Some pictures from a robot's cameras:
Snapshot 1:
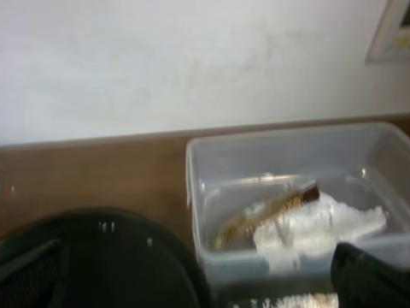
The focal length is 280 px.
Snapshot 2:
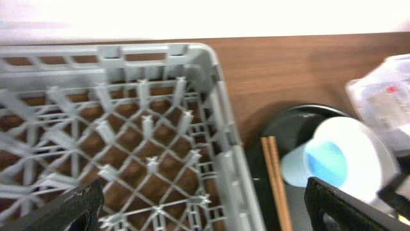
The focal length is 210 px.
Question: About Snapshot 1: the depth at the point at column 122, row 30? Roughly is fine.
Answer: That's 0.44 m.

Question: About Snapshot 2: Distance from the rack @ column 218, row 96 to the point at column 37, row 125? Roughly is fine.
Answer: Somewhere around 0.27 m.

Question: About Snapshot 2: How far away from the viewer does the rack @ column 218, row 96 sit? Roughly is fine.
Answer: 0.30 m or so.

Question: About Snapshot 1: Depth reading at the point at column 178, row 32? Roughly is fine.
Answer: Maybe 0.46 m.

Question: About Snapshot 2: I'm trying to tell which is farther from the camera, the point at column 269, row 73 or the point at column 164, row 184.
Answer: The point at column 269, row 73 is deeper.

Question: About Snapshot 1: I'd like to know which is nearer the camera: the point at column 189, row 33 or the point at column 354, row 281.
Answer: Looks like the point at column 354, row 281.

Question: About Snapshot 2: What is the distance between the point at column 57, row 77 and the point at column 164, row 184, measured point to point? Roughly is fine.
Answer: I get 0.23 m.

